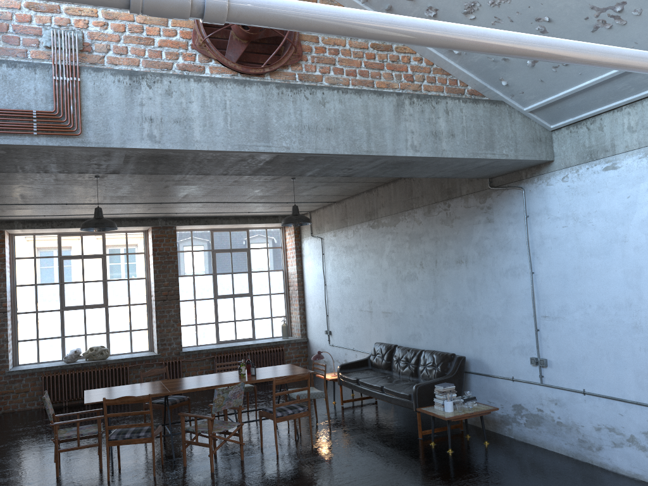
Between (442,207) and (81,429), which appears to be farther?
(442,207)

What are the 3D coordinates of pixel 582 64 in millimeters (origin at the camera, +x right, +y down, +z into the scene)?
(1097, -756, 2382)

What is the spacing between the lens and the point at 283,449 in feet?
24.6

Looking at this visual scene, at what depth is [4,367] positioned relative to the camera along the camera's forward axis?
11.4 meters

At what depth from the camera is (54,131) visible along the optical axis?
4.42 meters

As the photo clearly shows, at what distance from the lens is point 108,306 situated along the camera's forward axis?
1295cm

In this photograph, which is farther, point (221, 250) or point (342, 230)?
point (221, 250)

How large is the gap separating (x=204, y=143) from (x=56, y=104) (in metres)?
1.19

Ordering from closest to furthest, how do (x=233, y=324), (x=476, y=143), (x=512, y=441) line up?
(x=476, y=143), (x=512, y=441), (x=233, y=324)

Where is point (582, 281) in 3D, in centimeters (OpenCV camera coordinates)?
(286, 42, 622)

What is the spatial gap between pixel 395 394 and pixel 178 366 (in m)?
6.38

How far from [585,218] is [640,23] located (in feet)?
7.14

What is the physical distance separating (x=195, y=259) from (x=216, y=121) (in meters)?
9.27

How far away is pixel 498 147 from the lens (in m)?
6.21

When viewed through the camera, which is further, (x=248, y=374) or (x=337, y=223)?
(x=337, y=223)

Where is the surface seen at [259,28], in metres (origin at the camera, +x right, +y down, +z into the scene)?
(-0.58, -1.93, 5.03)

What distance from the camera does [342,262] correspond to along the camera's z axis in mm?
11916

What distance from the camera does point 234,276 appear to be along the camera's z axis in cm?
1420

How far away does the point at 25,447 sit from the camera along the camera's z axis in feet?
27.9

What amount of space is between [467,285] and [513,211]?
1.41m

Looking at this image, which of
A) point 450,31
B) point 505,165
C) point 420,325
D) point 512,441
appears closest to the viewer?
point 450,31

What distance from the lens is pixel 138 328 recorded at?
13182 mm

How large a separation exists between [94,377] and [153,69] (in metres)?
9.04
